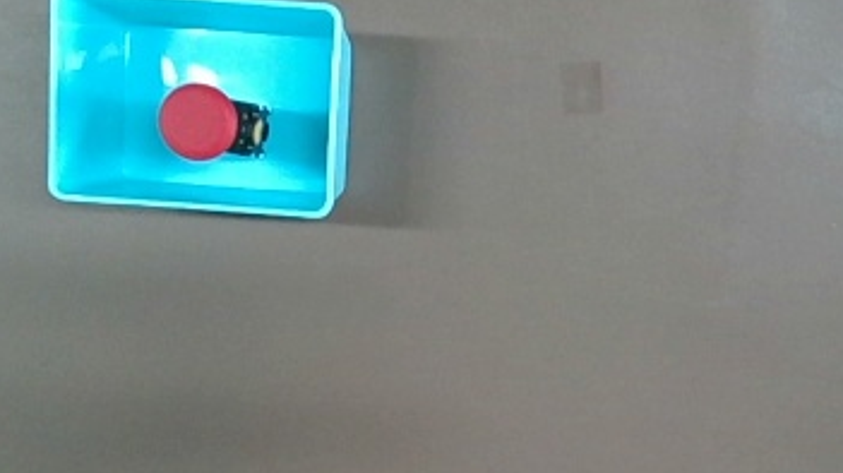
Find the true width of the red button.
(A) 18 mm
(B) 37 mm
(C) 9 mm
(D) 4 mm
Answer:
B
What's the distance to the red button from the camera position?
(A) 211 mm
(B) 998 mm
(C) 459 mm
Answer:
C
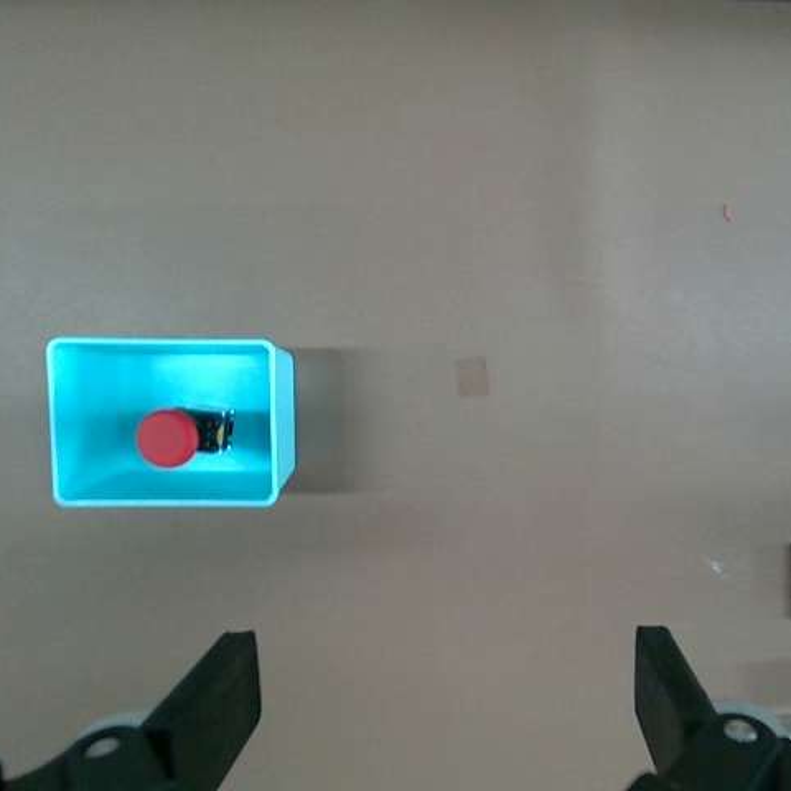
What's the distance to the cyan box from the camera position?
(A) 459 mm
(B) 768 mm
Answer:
A
